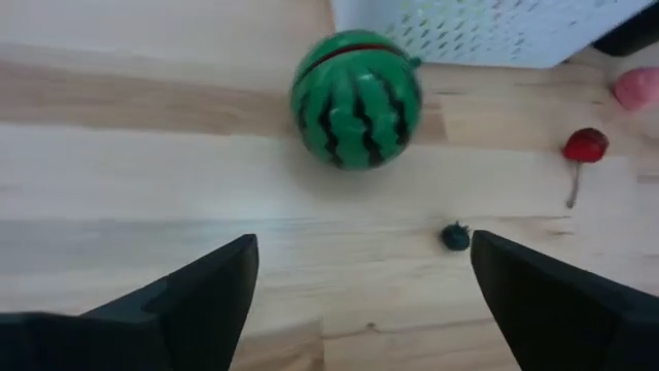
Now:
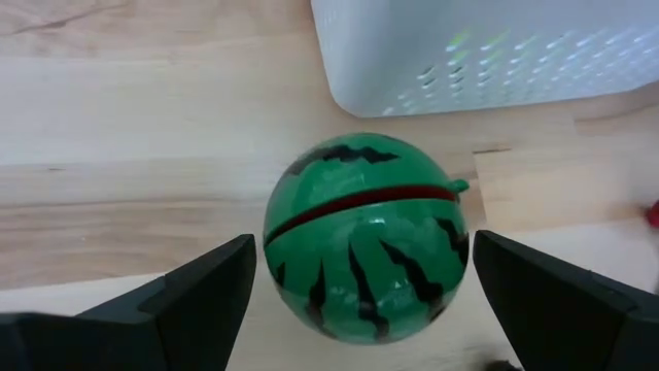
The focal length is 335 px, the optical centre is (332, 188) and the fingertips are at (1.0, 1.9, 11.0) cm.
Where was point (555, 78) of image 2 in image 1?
[490, 41]
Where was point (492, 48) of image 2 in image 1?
[443, 5]
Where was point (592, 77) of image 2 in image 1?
[516, 44]
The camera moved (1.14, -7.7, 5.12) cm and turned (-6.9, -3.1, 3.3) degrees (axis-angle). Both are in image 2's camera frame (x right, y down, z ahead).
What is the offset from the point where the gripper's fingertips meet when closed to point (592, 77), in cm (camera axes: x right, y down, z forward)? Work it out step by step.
Match in image 1: (516, 44)
Lens distortion: small
Without the rotation = (516, 44) rotated by (6.9, 3.1, -3.3) degrees = (543, -25)
Disparity in y = -25 - 77 = -102 px
Pixels from centre = -25 - 188 = -213 px
Depth = (focal length * move down - pixels from centre * move ahead) / disparity = (335 * (-7.7) - (-213) * 5.12) / (-102) = (-2579.5 - (-1090.56)) / (-102) = -1488.94 / (-102) = 14.6 cm
Right of the camera ~ 11.5 cm
Down from the camera ~ -4.9 cm
From the fingertips = (right, down, depth) - fingertips = (11.5, -4.9, 14.6) - (1.0, 1.9, 11.0) = (10.5, -6.8, 3.6) cm
Is that point where the fingertips would close? no
